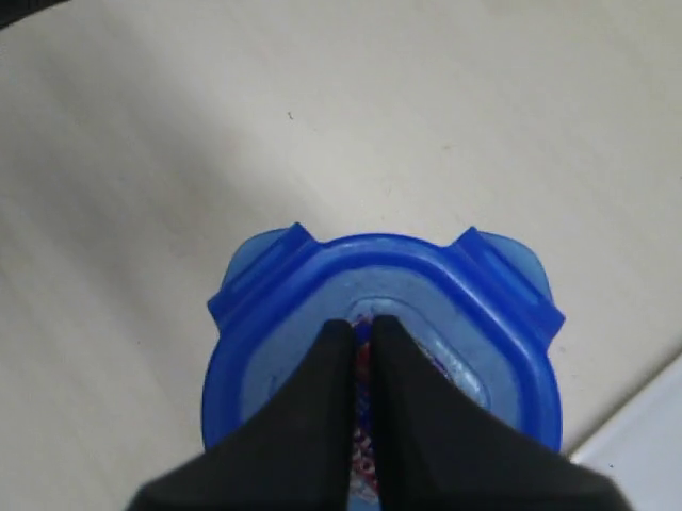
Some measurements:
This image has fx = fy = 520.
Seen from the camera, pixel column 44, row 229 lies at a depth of 0.338 meters.
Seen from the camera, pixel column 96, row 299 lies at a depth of 0.330 meters.
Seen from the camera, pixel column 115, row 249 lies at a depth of 0.334 meters.
